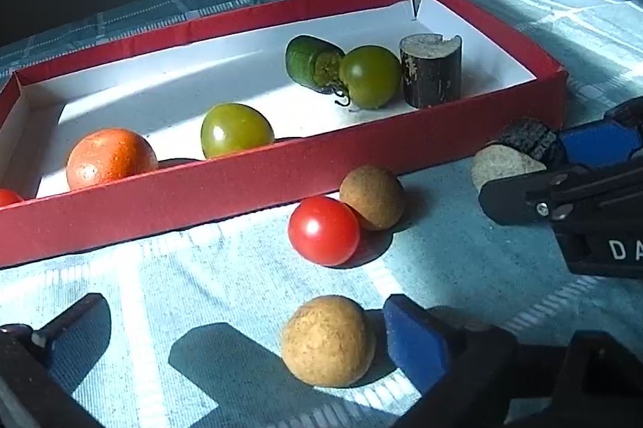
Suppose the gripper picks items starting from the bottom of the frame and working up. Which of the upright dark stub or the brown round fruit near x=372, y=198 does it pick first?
The brown round fruit

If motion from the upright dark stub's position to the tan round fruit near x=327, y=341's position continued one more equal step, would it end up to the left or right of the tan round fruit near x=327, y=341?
Left

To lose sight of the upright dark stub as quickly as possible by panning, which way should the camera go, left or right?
Left

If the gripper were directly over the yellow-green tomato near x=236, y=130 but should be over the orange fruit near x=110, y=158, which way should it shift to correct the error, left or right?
Left

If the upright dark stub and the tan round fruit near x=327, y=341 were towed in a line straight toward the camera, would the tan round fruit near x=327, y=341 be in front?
Yes

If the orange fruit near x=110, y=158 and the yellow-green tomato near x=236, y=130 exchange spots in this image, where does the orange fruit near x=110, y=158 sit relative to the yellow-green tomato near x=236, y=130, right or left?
Right

